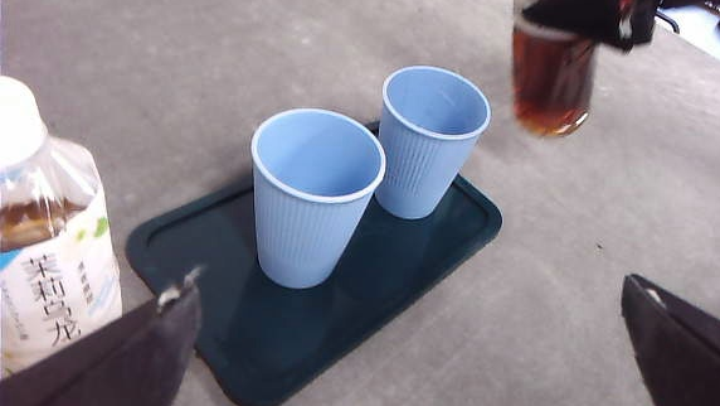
**If someone slid the bottle at pixel (59,275) farther out on the gripper's same side, would it move right or left as seen by the camera?**
left

**Which half of the photo could be discarded by mistake without losing the bottle at pixel (59,275), right or left?**
right

